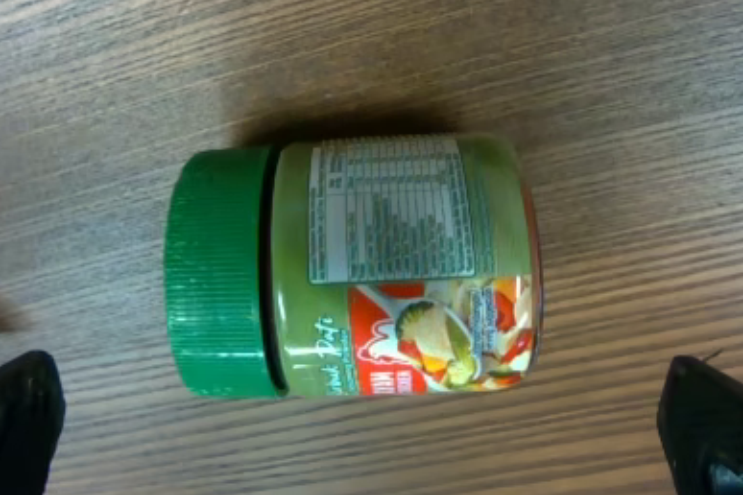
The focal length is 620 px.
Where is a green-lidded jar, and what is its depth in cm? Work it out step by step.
Location: (352, 267)
Edge pixels: (165, 275), (537, 259)
Apparent size = √((537 - 165)² + (275 - 259)²) = 372 px
True size ≈ 8.3 cm
Depth = focal length · true size / apparent size = 620 · 8.3 / 372 = 13.8 cm
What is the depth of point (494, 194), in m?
0.140
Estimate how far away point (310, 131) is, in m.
0.187
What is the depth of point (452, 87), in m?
0.179
